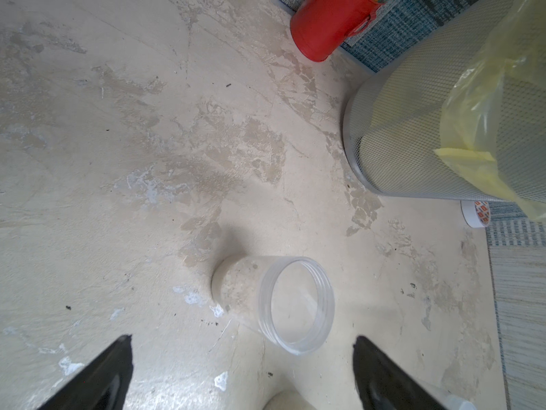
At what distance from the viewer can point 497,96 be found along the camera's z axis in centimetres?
23.6

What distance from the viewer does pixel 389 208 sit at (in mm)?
460

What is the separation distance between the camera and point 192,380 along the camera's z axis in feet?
0.788

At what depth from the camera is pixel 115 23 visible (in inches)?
8.88

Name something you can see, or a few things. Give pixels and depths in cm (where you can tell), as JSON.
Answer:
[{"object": "lidless jar", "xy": [273, 302]}, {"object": "bin", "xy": [397, 142], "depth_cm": 35.0}]

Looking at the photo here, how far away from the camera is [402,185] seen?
374 millimetres

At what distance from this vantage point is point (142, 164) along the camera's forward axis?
230 mm

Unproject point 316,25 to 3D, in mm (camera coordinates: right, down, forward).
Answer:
(65, -257, 354)

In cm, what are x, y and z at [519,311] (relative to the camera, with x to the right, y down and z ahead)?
(59.5, 24.1, 64.7)

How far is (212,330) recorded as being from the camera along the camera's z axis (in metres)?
0.256

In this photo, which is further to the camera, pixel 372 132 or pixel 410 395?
pixel 372 132

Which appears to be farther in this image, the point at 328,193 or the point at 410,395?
the point at 328,193

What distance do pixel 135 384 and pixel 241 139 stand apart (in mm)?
273

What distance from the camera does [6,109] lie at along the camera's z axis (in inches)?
6.76

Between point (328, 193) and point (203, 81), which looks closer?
point (203, 81)

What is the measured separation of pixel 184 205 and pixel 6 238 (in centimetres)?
14.9

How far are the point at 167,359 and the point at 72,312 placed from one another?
3.94 inches

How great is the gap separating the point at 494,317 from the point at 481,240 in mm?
181
